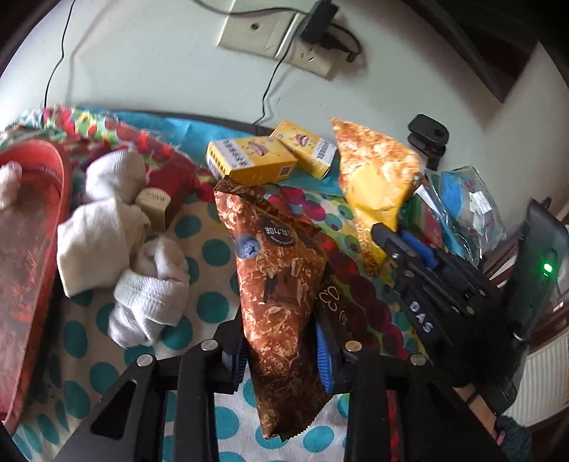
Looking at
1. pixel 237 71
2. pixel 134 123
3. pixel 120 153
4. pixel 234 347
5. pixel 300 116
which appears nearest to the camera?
pixel 234 347

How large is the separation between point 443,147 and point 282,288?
422 mm

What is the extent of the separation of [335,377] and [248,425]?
0.093 m

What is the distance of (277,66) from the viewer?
23.8 centimetres

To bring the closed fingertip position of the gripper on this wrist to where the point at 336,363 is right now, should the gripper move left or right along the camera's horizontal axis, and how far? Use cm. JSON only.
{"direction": "right", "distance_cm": 2.0}

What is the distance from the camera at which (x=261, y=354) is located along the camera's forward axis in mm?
82

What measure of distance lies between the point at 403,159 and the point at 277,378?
0.176m

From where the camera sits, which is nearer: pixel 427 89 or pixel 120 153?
pixel 120 153

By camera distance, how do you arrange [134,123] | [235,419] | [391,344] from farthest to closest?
[134,123], [391,344], [235,419]

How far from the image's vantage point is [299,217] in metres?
0.228

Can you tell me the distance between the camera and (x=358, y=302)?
19.4cm

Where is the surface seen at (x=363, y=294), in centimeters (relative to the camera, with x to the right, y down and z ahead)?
(8.1, 4.9, 20.1)

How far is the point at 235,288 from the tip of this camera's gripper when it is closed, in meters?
0.045

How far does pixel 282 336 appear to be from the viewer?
0.083 metres

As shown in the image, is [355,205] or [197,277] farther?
[355,205]

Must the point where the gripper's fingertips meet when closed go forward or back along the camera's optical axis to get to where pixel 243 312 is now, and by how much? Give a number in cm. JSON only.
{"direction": "back", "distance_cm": 4.2}

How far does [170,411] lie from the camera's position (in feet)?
0.305

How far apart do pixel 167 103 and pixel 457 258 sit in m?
0.428

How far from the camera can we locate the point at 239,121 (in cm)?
31.2

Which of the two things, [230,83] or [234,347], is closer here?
[234,347]

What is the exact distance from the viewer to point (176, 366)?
0.219 feet

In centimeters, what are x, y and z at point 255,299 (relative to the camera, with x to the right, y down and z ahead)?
(-1.0, 2.2, 8.7)

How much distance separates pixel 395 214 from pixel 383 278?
0.090 m

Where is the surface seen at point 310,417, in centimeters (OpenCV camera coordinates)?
(1.5, 8.9, 8.6)

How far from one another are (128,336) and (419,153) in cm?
55.4

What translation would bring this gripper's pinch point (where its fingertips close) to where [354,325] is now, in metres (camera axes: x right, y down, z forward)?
(0.066, 0.037, 0.048)

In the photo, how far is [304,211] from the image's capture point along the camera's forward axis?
0.236 metres
